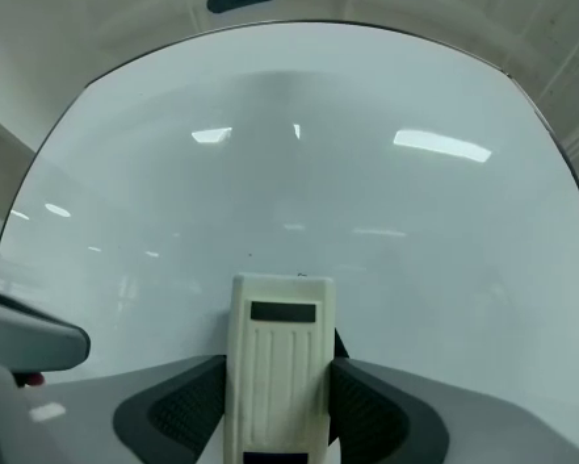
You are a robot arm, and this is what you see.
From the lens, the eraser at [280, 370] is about 3.8 in away.
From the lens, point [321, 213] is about 7.0 in away.
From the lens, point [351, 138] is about 8.2 in away.
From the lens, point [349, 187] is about 7.4 in away.
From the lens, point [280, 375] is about 3.8 in away.
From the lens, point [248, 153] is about 8.1 in away.
